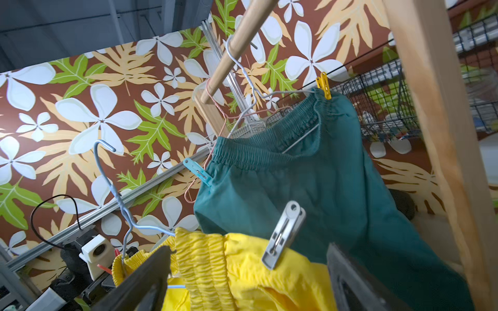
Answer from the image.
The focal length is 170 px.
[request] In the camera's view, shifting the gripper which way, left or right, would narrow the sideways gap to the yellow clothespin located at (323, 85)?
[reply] Right.
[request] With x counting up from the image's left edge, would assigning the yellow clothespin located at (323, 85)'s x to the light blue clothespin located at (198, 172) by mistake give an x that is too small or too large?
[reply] Too large.
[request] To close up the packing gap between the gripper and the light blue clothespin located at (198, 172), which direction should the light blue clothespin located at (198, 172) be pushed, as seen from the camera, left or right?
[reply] Right.
